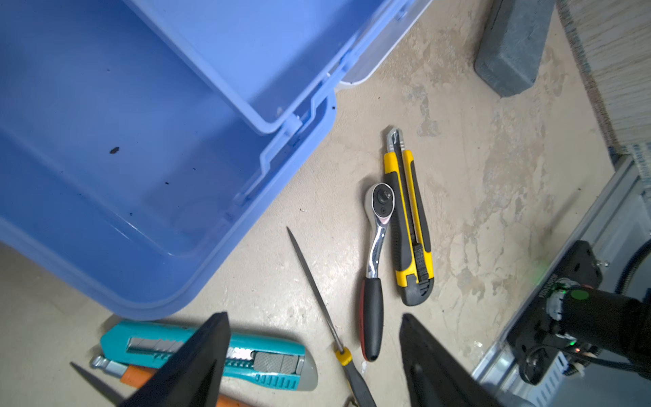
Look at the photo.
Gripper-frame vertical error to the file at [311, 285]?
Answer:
down by 2.8 inches
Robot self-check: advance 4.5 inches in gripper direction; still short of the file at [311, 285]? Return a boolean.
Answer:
false
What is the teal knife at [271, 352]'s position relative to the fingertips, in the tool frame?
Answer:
left by 1.2 inches / down by 3.8 inches / forward by 1.9 inches
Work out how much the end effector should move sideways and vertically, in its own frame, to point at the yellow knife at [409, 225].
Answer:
right by 3.9 inches / down by 1.5 inches
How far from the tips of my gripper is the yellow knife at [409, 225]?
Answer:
6.6 inches
